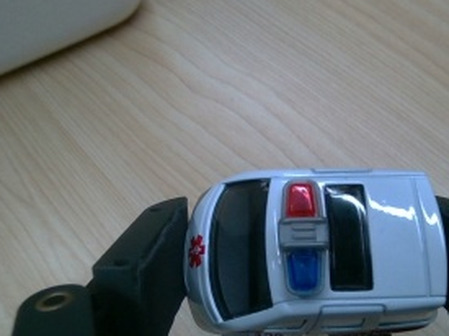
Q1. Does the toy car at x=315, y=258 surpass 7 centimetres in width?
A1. No

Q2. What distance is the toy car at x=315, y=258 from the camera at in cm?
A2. 7.6

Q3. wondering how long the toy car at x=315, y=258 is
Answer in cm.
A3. 6.0

